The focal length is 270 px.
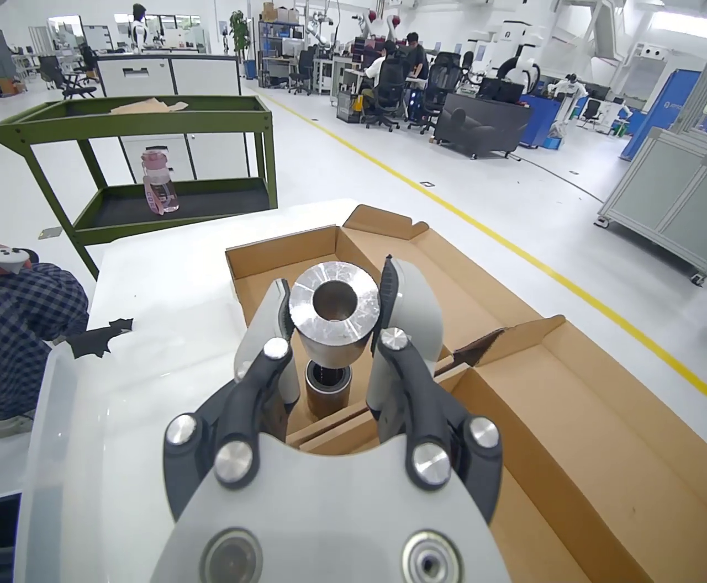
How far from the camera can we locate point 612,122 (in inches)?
167.10

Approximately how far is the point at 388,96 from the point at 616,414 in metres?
4.225

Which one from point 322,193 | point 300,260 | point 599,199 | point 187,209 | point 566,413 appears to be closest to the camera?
point 566,413

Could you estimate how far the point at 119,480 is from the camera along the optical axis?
0.837 ft

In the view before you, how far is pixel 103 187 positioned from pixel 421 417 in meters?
1.412

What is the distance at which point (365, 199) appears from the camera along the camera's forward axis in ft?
6.545

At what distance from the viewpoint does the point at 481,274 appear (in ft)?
1.676

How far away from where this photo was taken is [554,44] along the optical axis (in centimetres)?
310.8

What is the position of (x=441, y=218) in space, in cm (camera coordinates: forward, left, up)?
(186.3, -68.7, 43.6)

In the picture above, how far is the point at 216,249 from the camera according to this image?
1.776 ft

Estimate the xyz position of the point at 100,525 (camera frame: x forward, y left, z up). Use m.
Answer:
(0.225, 0.239, -0.241)

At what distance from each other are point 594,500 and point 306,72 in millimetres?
6247

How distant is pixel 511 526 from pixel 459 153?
3.512 m

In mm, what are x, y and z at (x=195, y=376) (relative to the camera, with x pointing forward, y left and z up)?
(345, 198, -128)

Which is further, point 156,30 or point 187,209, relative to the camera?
point 156,30

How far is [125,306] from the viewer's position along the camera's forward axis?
1.386ft

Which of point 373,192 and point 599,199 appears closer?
point 373,192

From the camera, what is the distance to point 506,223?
187.6cm

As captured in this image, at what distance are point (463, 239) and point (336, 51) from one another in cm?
509.8

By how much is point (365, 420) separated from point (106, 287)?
0.497 m

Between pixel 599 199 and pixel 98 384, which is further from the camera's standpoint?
pixel 599 199

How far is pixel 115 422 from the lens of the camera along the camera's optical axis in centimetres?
29.6

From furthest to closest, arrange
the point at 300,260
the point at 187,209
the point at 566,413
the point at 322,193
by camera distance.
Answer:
the point at 322,193
the point at 187,209
the point at 300,260
the point at 566,413
